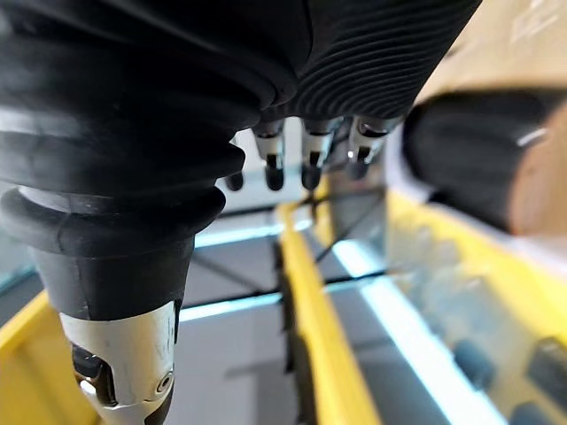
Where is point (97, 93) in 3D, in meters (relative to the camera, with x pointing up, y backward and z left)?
(0.020, -0.041, 0.027)

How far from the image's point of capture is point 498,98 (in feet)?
0.82

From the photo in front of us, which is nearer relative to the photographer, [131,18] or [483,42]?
[131,18]

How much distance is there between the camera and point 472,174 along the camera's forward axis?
303 mm

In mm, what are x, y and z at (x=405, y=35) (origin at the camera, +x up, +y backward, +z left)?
(43, -61, -29)

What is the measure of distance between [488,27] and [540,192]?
6.17 inches

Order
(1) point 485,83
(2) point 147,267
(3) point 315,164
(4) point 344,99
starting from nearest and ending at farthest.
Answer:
(2) point 147,267 → (4) point 344,99 → (3) point 315,164 → (1) point 485,83

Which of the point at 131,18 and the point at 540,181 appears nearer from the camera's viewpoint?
the point at 131,18

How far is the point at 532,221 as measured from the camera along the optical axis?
264 mm

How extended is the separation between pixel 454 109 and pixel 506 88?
0.205 ft

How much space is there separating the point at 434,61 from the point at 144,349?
0.11 meters

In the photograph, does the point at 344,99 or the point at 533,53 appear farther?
the point at 533,53

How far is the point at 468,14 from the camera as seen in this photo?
61 mm

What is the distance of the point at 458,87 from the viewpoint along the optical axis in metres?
0.28

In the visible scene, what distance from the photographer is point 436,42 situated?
0.213 ft

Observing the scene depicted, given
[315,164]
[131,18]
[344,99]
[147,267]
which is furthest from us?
[315,164]

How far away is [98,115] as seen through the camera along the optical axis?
0.04 meters

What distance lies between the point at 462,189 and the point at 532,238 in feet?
0.28

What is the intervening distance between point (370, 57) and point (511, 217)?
12.16 inches

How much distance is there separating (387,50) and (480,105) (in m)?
0.28

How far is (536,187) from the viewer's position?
0.810 feet

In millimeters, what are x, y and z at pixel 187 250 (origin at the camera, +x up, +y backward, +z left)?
(-7, -68, 23)

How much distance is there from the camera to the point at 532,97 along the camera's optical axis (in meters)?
0.23
